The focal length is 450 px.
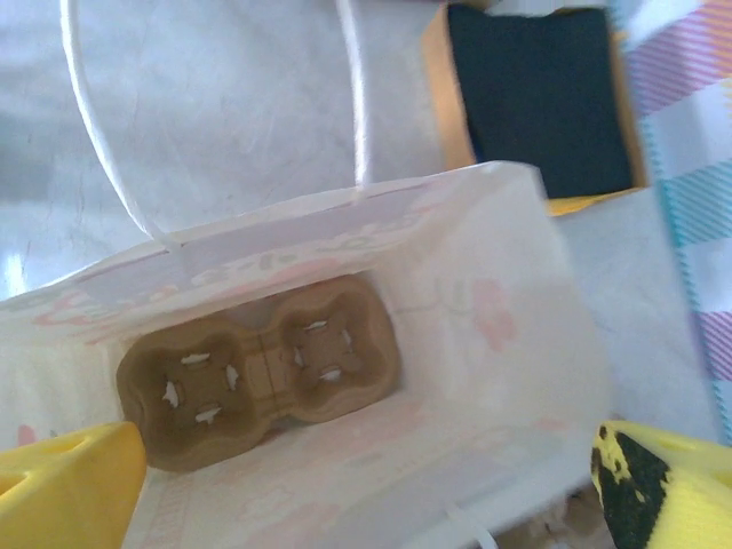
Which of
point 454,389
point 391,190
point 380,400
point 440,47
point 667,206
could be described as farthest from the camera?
point 667,206

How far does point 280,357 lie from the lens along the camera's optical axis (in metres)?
0.358

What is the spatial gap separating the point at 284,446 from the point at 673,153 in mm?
578

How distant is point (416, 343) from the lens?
349mm

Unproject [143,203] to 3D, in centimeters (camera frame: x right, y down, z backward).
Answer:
(-18.5, -6.2, -38.0)

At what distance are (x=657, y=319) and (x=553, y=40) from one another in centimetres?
34.3

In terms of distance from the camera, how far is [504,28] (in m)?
0.453

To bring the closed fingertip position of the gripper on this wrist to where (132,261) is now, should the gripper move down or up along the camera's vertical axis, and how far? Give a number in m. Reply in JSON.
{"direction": "up", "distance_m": 0.040}

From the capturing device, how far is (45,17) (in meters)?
0.373

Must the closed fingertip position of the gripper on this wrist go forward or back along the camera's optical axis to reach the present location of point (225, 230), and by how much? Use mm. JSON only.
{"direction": "forward", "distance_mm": 55}

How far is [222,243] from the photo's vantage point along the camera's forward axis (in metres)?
0.160

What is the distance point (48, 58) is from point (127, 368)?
26.8 cm

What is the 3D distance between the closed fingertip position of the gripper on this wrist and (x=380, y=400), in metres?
0.285

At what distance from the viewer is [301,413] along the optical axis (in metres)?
0.353

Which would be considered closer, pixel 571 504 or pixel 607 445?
pixel 607 445

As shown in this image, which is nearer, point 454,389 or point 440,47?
point 454,389

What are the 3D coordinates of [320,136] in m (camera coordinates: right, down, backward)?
(-0.039, -0.135, -0.434)

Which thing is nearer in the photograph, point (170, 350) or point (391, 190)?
point (391, 190)

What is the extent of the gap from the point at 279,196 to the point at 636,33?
0.515 m

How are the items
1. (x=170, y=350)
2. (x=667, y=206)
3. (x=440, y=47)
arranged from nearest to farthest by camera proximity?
1. (x=170, y=350)
2. (x=440, y=47)
3. (x=667, y=206)

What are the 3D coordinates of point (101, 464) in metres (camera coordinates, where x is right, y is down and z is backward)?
(-0.047, 0.034, -0.080)

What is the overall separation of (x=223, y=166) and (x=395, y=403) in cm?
25.4

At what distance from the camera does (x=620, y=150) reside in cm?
48.5

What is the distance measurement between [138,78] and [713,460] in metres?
0.453

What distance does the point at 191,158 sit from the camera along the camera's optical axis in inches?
15.58

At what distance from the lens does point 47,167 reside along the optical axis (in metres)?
0.361

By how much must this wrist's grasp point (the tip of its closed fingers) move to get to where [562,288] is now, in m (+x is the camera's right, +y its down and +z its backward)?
(0.084, -0.030, -0.098)
